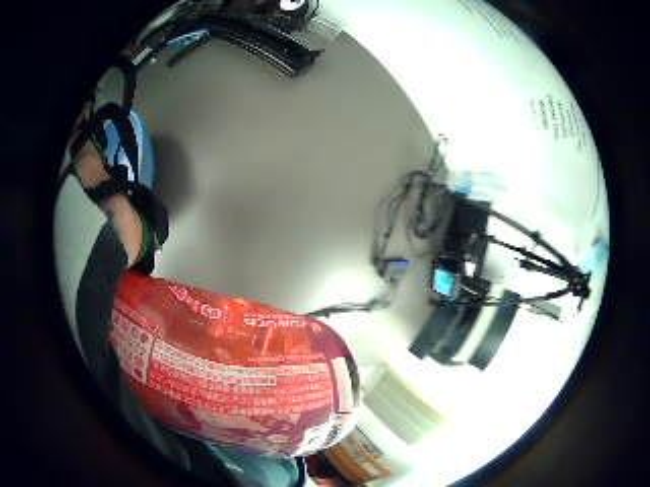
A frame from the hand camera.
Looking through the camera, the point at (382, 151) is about 10.6 in away.
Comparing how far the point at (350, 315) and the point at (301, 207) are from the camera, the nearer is the point at (301, 207).
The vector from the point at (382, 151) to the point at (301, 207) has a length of 7.8 in.
